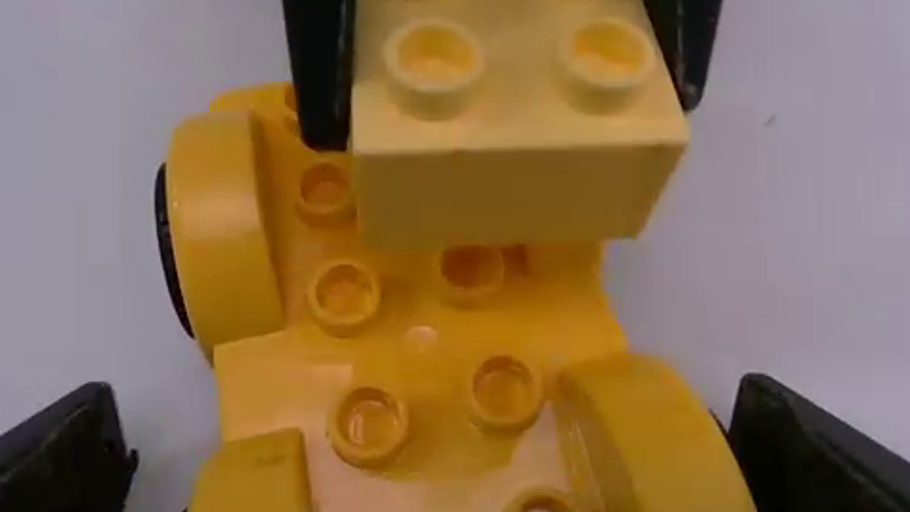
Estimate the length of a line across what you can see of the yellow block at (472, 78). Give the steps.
True size ≈ 3.2 cm
Edge pixels: (354, 81), (667, 75)
Apparent size = √((667 − 354)² + (81 − 75)²) = 313 px
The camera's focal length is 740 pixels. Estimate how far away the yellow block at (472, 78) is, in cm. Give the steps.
Depth = focal length × true size ÷ apparent size = 740 × 3.2 ÷ 313 = 7.6 cm
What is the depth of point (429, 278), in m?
0.095
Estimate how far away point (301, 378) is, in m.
0.090
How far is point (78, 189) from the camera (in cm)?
13.2
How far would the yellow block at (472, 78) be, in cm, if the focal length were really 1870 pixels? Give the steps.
Depth = focal length × true size ÷ apparent size = 1870 × 3.2 ÷ 313 = 19.1 cm
